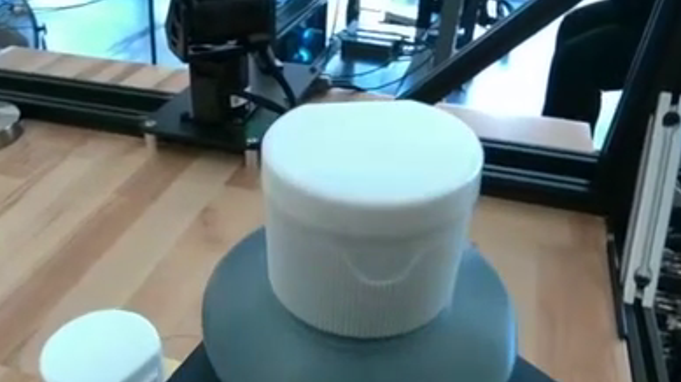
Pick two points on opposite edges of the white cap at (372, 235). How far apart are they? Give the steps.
True size ≈ 3.3 cm
Edge pixels: (372, 102), (372, 337)
Apparent size = 337 - 102 = 235 px
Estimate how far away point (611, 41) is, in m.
1.857
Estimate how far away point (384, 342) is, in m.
0.076
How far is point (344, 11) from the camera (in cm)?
292.6
